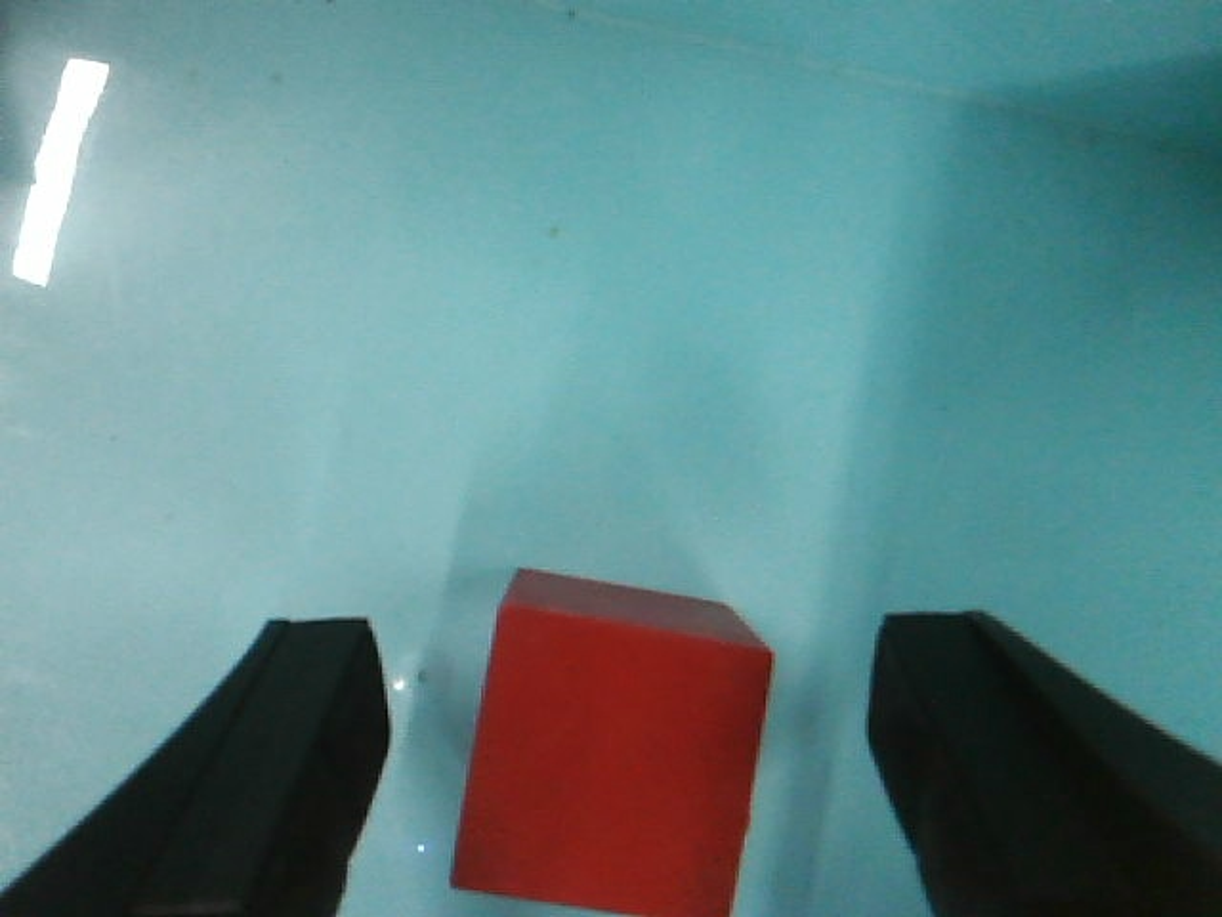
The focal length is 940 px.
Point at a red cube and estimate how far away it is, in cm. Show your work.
Position in the image: (621, 734)
Edge pixels: (476, 725), (754, 773)
Apparent span = √((754 - 476)² + (773 - 725)²) = 282 px
Actual span ≈ 3.5 cm
Distance from the camera = focal length · actual span / apparent span = 940 · 3.5 / 282 = 11.7 cm
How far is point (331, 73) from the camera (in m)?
0.16
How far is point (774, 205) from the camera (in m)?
0.16
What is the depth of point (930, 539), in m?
0.17
